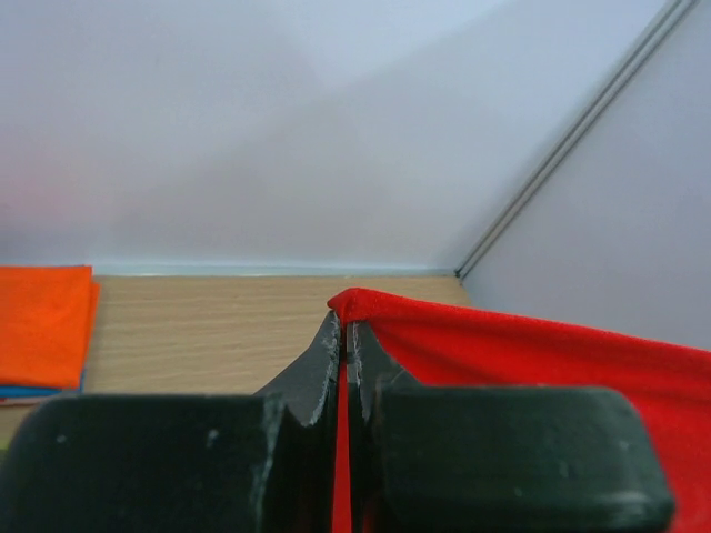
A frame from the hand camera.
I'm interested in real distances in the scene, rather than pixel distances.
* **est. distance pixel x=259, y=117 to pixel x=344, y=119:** 14.1 cm.
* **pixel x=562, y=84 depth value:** 82.4 cm.
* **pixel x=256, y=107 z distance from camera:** 64.8 cm.
